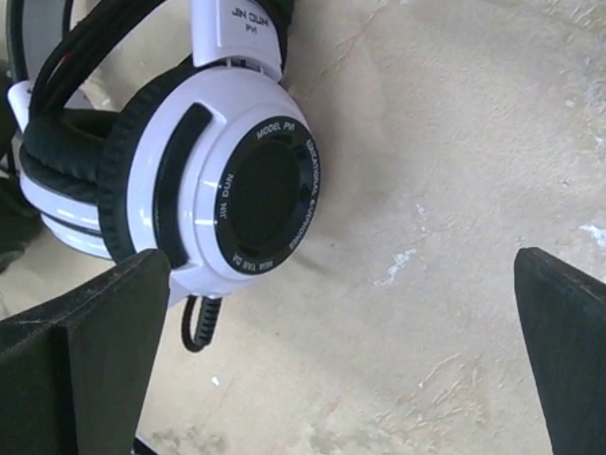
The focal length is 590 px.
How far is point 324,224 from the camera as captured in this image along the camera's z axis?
0.296 metres

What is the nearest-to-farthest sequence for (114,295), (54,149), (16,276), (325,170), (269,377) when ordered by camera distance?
(114,295)
(54,149)
(325,170)
(269,377)
(16,276)

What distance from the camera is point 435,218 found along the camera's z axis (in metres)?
0.260

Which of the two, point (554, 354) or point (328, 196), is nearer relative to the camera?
point (554, 354)

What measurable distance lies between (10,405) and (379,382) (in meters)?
0.242

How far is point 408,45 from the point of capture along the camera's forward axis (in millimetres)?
243

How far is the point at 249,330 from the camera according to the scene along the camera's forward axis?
0.349 meters

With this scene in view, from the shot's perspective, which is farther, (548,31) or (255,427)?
(255,427)

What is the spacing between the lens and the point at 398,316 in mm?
286

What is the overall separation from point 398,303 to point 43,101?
186mm

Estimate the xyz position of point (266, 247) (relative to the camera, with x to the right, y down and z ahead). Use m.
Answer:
(-0.015, 0.008, 0.248)

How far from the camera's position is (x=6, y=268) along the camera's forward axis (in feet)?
1.595

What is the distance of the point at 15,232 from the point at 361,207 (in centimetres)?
24.7

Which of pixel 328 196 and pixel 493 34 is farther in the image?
pixel 328 196

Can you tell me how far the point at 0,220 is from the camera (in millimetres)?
386

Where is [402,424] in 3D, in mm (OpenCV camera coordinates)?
(52, 102, 304)

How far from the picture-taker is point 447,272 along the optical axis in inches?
10.41

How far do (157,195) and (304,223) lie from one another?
7.3cm

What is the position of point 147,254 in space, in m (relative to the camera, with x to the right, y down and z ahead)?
(-0.036, 0.006, 0.141)

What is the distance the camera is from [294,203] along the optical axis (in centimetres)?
25.7

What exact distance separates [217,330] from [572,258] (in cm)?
21.4

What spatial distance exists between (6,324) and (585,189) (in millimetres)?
201

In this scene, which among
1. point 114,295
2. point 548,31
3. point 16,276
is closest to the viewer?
point 114,295
